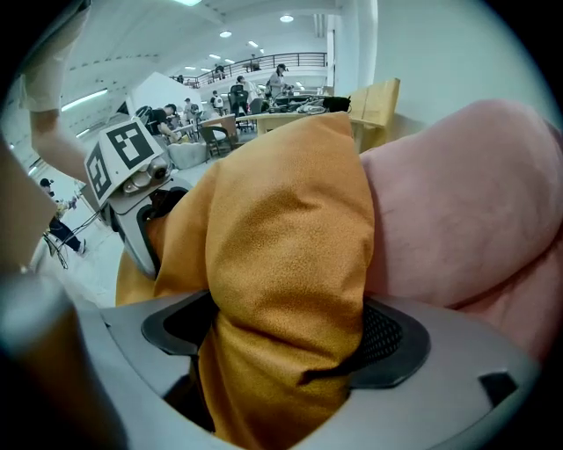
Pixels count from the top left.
The point at (x=329, y=214) is how far from the camera? Answer in a sentence. -> Measured from the camera, the point at (x=329, y=214) is 8.1 cm away.
Between the point at (x=266, y=214) and the point at (x=329, y=214), how far is it? Answer in a sentence. -> Measured in 3D, the distance from the point at (x=329, y=214) to the point at (x=266, y=214) is 4.0 cm.
What's the distance from my viewpoint to the point at (x=252, y=123)? Answer in a sentence. -> Seen from the camera, the point at (x=252, y=123) lies at a depth of 274.7 cm.
Find out if the point at (x=266, y=214) is farther than 10 cm from the camera
(yes/no) -> no
More than 99 cm between the camera and the point at (x=283, y=118)? (yes/no) -> no
Does the point at (x=269, y=126) fall at a range of less than 40 cm from the camera? (yes/no) -> no
